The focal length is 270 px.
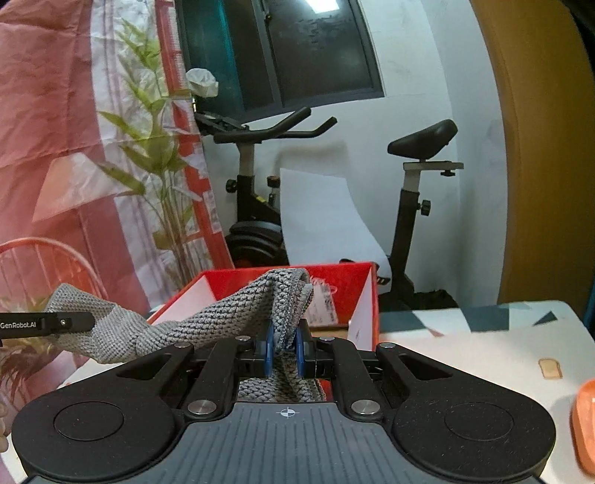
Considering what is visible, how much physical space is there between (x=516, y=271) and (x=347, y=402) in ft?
2.220

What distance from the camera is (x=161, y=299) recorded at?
0.720 metres

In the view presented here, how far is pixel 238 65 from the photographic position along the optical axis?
1247mm

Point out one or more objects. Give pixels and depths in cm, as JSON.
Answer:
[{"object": "exercise bike", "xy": [260, 209], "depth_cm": 101.1}, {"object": "red box", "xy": [353, 276], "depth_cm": 42.2}]

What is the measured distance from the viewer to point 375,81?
102.3 cm

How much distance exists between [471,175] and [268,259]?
82.0cm

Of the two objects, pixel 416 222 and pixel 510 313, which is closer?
pixel 510 313

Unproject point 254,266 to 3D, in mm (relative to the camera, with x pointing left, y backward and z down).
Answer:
(117, -1095, 23)

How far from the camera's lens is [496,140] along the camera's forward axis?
0.495m

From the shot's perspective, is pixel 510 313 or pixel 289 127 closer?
pixel 510 313

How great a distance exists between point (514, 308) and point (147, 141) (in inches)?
37.76

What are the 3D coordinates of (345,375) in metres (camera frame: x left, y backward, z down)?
(-0.017, -0.071, 0.031)

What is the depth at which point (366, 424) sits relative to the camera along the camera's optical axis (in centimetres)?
5.0

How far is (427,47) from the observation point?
0.762 meters

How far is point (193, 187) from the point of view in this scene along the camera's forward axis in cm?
83.6

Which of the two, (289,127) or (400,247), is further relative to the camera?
(400,247)

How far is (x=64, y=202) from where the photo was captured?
44.1 centimetres

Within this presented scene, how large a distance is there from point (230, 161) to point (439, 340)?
3.496ft
